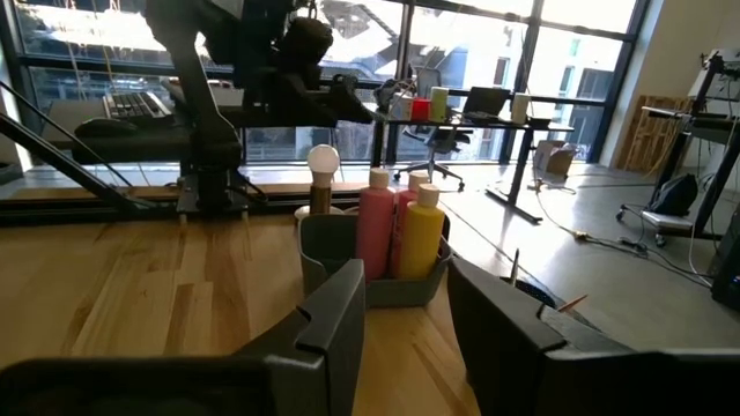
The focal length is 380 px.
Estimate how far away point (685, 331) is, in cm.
193.1
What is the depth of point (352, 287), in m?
0.084
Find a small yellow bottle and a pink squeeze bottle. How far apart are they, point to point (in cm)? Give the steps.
Small yellow bottle: pixel (424, 215), depth ≈ 46.0 cm
Pink squeeze bottle: pixel (376, 195), depth ≈ 49.7 cm
Gap in the image plane ≈ 6.5 cm
Depth gap = 49.7 - 46.0 = 3.7 cm
Straight-line distance = √(gap in the image plane² + depth gap²) = √(6.5² + 3.7²) = 7.5 cm
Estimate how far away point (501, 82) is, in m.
4.052
